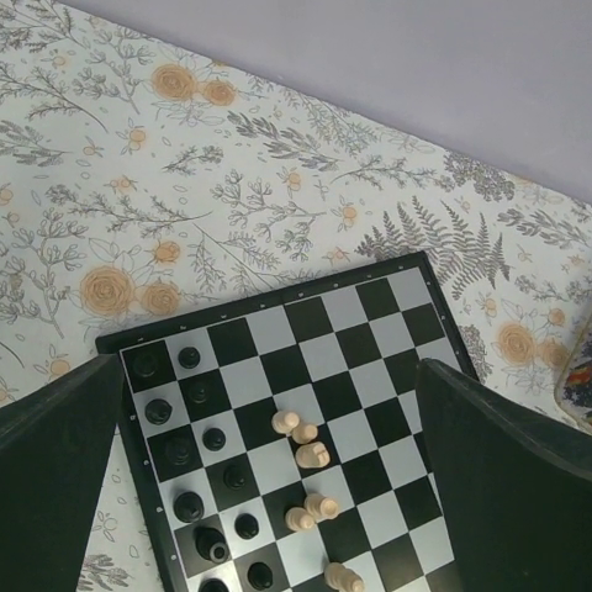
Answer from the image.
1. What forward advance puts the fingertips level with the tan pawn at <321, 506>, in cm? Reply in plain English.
4 cm along the approach axis.
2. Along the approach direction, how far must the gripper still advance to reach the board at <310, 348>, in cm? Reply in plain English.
16 cm forward.
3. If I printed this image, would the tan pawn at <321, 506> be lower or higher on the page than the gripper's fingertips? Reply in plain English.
In the image, the tan pawn at <321, 506> appears lower than the gripper's fingertips.
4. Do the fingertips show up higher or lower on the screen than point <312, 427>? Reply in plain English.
The fingertips are higher in the image.
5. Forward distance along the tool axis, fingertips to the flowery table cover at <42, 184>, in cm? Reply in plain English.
Around 25 cm to go.
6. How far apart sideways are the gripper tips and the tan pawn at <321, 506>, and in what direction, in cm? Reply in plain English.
It's 3 cm right.
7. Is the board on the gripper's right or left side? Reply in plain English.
My answer: right.
